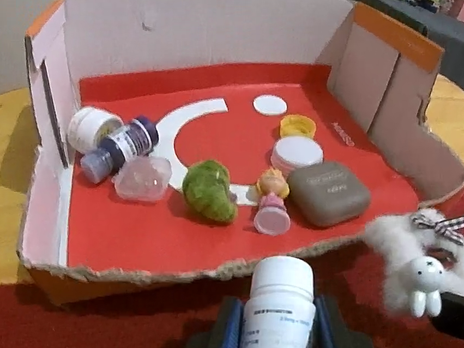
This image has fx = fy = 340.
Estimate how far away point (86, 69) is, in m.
0.248
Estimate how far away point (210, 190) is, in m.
0.199
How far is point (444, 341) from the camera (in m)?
0.192
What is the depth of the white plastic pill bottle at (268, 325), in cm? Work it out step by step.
Physical span: about 2.4 cm
Endpoints: (243, 325), (312, 326)
Apparent span = sqrt((312 - 243)^2 + (326 - 325)^2) = 69 px
Depth = focal length * physical span / apparent span = 340 * 2.4 / 69 = 11.8 cm
